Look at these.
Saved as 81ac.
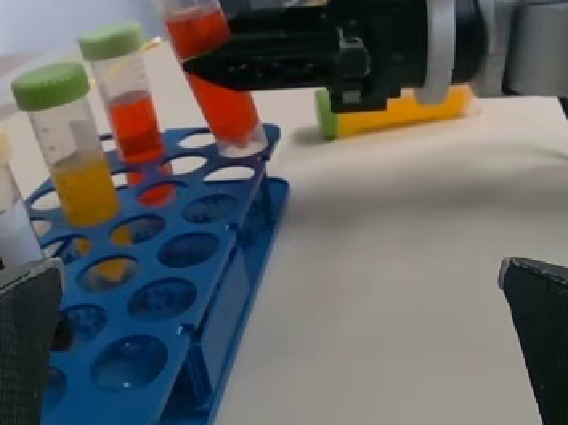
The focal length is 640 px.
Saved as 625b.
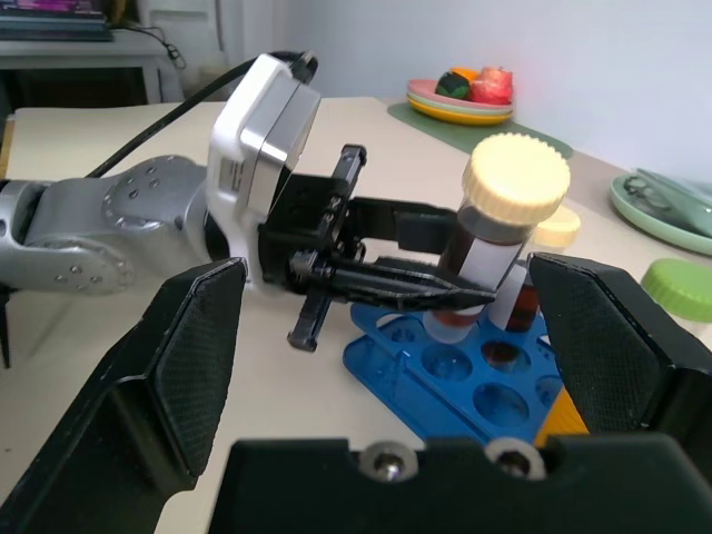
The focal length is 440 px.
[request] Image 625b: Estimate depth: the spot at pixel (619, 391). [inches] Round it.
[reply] 3 inches.
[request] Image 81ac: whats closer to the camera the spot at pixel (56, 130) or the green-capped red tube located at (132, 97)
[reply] The spot at pixel (56, 130).
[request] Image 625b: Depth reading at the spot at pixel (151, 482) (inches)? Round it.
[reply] 3 inches.
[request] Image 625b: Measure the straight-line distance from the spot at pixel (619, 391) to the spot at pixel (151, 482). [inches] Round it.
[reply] 3 inches.
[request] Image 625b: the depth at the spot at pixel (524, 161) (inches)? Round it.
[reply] 7 inches.
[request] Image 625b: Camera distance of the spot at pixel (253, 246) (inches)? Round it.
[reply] 8 inches.
